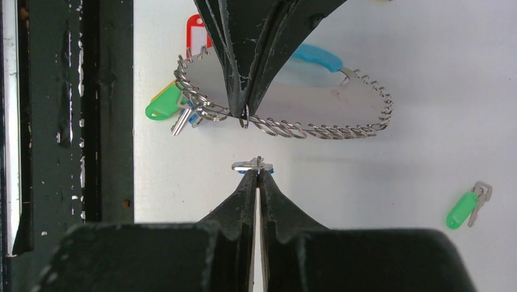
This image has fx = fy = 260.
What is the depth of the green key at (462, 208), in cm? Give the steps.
Real size ≈ 5.0 cm
Endpoints: (448, 227), (476, 193)
Apparent size = √((476 − 448)² + (227 − 193)²) = 44 px
Depth = focal length × real size / apparent size = 260 × 5.0 / 44 = 29.5 cm
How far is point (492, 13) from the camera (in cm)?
29.5
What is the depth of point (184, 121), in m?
0.24
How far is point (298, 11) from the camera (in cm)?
9.5
